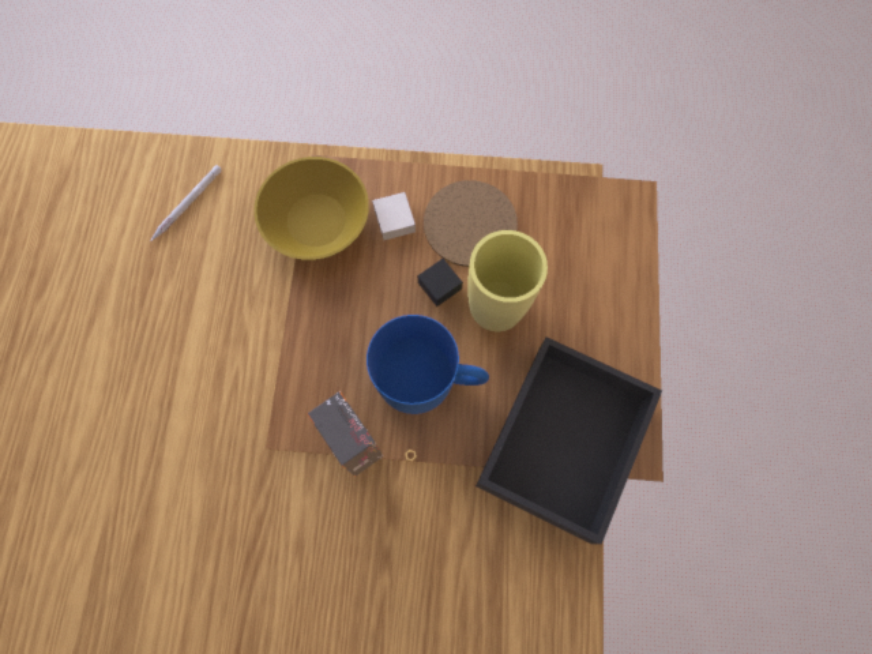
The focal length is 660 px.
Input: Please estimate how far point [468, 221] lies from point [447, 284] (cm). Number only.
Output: 8.3
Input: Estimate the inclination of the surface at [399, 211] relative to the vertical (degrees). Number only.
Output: 90
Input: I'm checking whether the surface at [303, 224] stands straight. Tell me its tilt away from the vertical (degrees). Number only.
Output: 90
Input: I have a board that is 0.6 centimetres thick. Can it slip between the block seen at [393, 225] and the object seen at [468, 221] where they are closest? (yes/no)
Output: yes
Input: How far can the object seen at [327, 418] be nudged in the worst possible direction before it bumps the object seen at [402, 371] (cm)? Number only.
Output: 2.8
